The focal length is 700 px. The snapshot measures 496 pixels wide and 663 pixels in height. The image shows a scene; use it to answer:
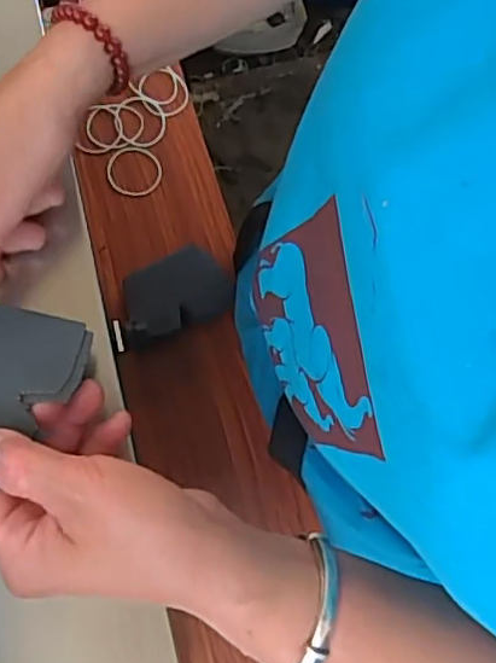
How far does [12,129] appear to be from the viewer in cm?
30.6

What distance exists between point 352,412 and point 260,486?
0.959 ft

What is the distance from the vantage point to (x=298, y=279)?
12.91 inches

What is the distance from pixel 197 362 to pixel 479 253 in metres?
0.366

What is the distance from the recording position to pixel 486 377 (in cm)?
21.2

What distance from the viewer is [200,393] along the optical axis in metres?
0.562

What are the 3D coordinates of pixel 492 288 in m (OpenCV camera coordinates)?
(0.069, -0.015, 0.213)

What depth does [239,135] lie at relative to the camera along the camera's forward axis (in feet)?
4.492

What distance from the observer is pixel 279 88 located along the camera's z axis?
1.384 meters

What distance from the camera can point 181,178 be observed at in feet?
2.030

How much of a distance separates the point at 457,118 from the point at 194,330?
1.203 ft

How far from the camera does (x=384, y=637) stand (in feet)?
1.020

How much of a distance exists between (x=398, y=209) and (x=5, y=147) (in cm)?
18.3

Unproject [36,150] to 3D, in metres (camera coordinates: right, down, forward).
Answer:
(-0.100, -0.086, 0.313)

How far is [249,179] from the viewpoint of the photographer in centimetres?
134.3

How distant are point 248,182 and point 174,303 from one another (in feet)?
2.729

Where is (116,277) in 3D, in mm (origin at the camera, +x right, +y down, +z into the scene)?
(-114, -50, 592)
